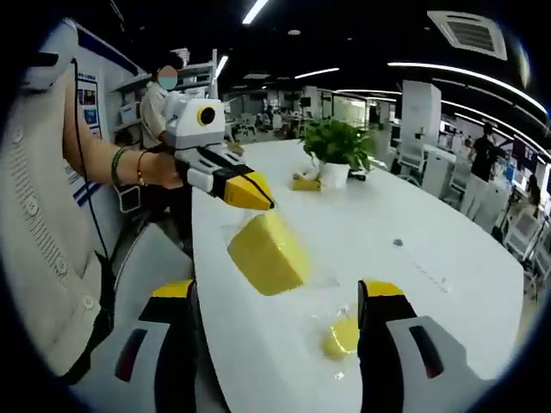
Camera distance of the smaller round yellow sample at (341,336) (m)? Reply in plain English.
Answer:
The smaller round yellow sample at (341,336) appears at a camera distance of 0.244 m.
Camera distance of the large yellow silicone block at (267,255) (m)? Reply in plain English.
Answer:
The large yellow silicone block at (267,255) appears at a camera distance of 0.190 m.
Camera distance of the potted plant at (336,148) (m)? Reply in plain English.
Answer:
The potted plant at (336,148) appears at a camera distance of 0.703 m.
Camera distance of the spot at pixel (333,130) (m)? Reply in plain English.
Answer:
The spot at pixel (333,130) appears at a camera distance of 0.704 m.
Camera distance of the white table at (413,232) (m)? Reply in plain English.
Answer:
The white table at (413,232) appears at a camera distance of 0.525 m.
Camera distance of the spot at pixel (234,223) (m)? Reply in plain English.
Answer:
The spot at pixel (234,223) appears at a camera distance of 0.624 m.
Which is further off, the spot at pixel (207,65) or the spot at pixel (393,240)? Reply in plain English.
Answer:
For the spot at pixel (207,65) versus the spot at pixel (393,240), the deeper object is the spot at pixel (207,65).
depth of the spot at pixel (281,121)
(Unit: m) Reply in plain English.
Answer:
Relative to the camera, the spot at pixel (281,121) sits at a depth of 5.668 m.
